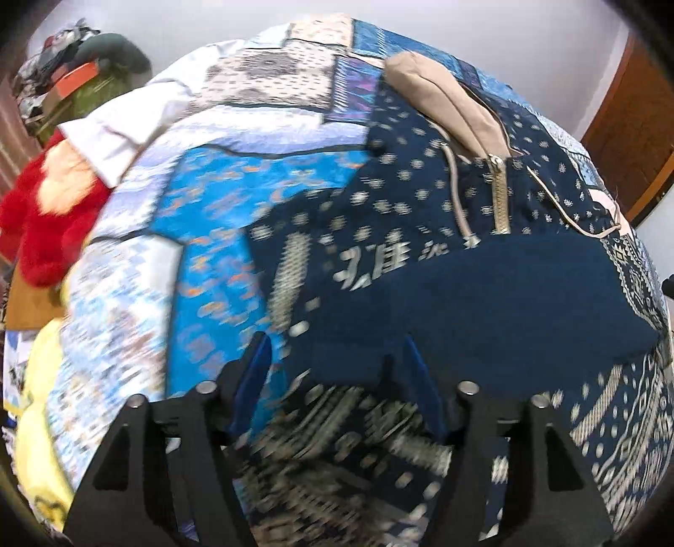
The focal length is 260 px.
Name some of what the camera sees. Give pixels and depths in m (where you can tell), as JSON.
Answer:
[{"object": "yellow blanket", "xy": [38, 420]}, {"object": "navy hooded jacket", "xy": [485, 295]}, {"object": "red plush toy", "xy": [51, 236]}, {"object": "patchwork blue bedspread", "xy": [210, 211], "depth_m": 0.195}, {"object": "gold zipper", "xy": [499, 198], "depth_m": 0.195}, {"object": "white cloth", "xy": [126, 127]}]

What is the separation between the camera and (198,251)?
0.562 ft

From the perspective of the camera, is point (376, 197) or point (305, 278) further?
point (376, 197)

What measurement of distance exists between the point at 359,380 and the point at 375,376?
11 mm

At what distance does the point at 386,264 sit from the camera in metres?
0.19

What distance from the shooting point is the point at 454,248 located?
197mm

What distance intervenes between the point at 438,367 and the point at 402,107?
27.8 cm

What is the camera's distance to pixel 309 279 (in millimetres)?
180

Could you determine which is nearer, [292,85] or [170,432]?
[170,432]

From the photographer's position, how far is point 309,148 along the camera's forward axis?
242 millimetres

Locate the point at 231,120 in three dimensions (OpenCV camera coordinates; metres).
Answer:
(-0.129, -0.185, 0.260)

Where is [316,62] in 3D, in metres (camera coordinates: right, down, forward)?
(-0.036, -0.372, 0.348)

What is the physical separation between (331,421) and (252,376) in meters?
0.09

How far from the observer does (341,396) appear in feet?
0.49

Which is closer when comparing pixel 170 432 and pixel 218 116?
pixel 170 432

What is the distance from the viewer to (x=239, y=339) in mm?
158

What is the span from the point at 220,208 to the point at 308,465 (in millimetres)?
205

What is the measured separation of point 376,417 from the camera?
0.14 m
